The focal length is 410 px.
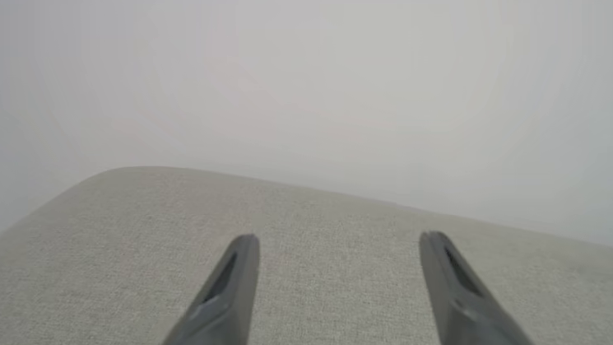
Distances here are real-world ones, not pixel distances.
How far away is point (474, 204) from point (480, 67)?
0.233 meters

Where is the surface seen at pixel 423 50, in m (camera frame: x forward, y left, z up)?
(0.581, -0.170, 0.178)

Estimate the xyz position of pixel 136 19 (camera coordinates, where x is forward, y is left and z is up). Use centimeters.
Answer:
(61.7, 24.8, 22.4)

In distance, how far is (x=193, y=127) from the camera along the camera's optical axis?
2.221 feet

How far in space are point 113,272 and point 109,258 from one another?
2.4 centimetres

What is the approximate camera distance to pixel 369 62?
1.964 ft

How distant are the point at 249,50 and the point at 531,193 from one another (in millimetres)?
516

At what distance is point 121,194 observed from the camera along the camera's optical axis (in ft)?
1.560

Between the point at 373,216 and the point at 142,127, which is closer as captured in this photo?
the point at 373,216

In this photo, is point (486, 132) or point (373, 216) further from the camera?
point (486, 132)

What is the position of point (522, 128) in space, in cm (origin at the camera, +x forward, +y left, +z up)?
(61.2, -33.9, 7.1)

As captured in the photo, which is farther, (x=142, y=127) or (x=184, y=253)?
(x=142, y=127)

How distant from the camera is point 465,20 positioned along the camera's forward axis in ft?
1.821

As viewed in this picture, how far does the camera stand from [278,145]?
2.202ft

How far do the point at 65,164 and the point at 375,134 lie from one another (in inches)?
21.01

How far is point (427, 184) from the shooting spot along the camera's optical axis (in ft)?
2.195

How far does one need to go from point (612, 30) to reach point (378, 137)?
368 mm

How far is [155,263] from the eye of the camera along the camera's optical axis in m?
0.356

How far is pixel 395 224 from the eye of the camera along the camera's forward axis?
45.8cm

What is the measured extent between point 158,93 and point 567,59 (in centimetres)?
62.1

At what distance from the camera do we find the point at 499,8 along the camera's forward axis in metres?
0.543
